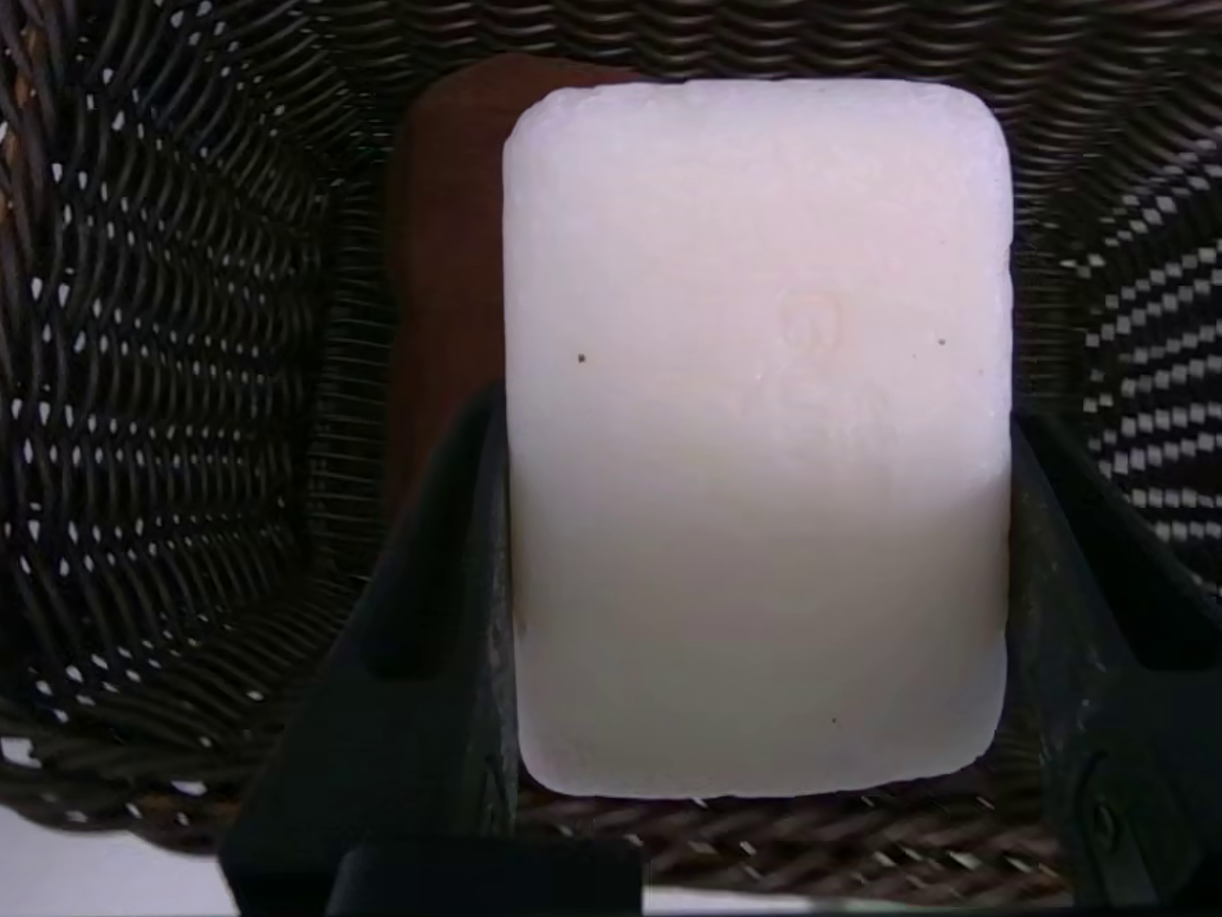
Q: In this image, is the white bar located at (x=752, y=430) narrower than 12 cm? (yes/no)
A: Yes.
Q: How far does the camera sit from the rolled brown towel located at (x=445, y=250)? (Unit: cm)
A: 25.3 cm.
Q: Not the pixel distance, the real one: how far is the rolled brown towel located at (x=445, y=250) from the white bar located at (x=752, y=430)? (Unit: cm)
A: 17.1 cm.
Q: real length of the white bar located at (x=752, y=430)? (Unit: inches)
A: 3.5 in.
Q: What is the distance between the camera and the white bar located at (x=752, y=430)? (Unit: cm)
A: 10.8 cm.
